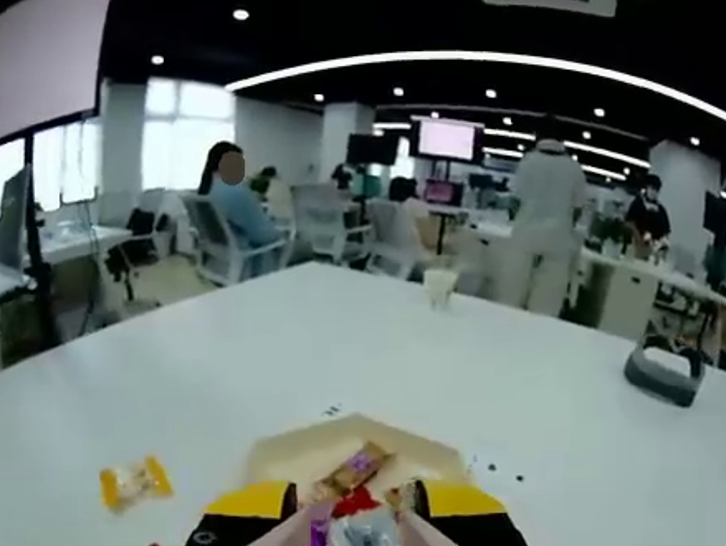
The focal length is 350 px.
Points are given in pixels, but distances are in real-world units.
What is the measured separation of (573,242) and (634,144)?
4604mm

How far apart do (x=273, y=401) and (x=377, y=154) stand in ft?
11.970

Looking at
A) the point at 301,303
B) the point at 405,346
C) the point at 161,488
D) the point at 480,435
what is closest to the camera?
the point at 161,488

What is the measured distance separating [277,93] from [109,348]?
617.3 cm

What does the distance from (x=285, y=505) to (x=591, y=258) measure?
2678mm

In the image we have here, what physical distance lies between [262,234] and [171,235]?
3392 millimetres

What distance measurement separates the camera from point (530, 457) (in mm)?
308

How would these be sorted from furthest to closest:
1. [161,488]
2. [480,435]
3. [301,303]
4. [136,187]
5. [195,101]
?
[195,101]
[136,187]
[301,303]
[480,435]
[161,488]

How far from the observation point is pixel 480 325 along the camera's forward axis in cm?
67.4

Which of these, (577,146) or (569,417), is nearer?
(569,417)

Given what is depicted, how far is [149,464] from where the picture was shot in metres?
0.255

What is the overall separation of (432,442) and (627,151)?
6.600 meters

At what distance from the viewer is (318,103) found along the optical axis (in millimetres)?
6095

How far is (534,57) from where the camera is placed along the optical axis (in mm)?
2797

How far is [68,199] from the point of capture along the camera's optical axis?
10.517ft

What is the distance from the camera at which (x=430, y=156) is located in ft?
8.845

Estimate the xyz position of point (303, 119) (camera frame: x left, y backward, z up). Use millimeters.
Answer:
(1104, -6189, 2950)

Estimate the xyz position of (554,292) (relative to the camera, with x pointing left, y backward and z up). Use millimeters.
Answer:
(-1207, -1976, -87)

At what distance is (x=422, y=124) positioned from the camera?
8.618 ft

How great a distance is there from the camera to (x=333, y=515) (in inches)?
8.58

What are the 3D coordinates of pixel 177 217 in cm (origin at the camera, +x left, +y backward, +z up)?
(258.1, -441.4, 85.0)

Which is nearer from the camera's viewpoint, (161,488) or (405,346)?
(161,488)

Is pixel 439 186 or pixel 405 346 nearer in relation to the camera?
pixel 405 346
